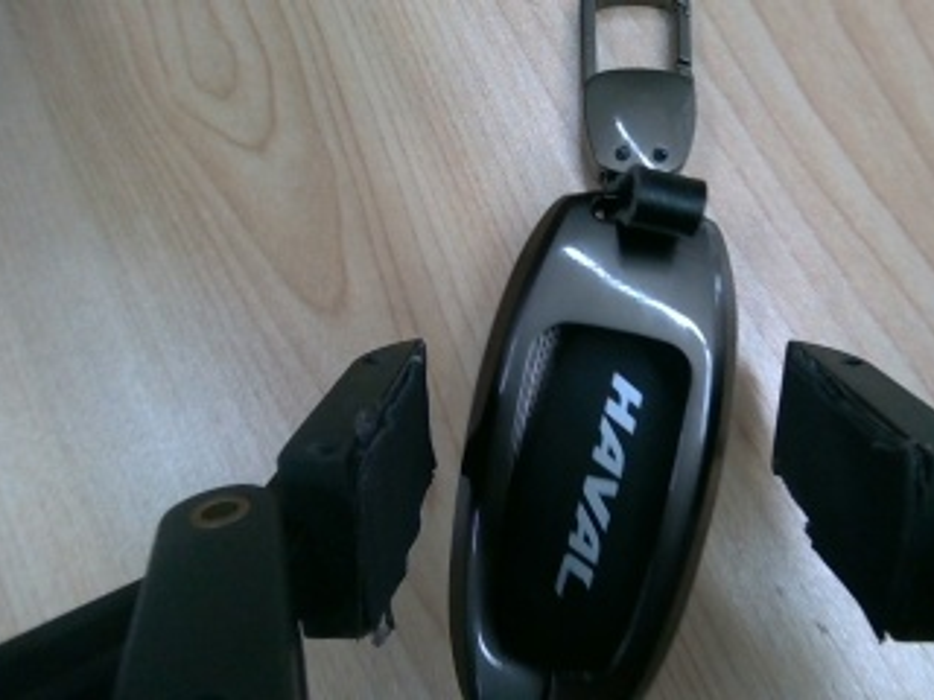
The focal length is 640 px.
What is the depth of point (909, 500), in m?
0.067
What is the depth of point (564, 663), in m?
0.098
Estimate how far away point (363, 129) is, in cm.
12.4
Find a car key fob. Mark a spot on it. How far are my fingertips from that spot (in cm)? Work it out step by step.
Where the fingertips would meet: at (600, 386), depth ≈ 11.2 cm
Car key fob: at (605, 374), depth ≈ 10.1 cm
Forward = object depth - fingertip depth = 10.1 - 11.2 = -1.1 cm
Right of the fingertips ≈ 0.0 cm
Down from the fingertips ≈ -0.2 cm
Distance = √(forward² + right² + down²) = √((-1.1)² + 0.0² + (-0.2)²) = 1.1 cm
